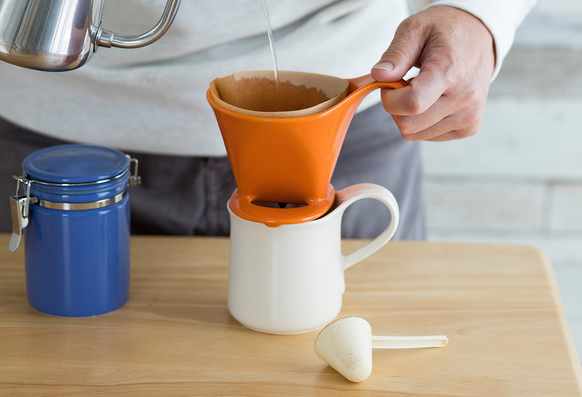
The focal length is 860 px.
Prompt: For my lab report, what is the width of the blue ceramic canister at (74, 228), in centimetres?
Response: 9 centimetres.

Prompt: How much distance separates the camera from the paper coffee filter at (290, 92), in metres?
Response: 0.65 metres.

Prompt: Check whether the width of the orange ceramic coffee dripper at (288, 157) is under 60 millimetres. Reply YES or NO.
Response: NO.

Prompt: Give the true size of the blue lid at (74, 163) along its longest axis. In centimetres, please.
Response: 8 centimetres.

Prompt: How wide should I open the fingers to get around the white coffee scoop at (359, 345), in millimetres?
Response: 44 millimetres.

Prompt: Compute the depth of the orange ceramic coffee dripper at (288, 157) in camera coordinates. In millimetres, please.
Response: 616 millimetres.

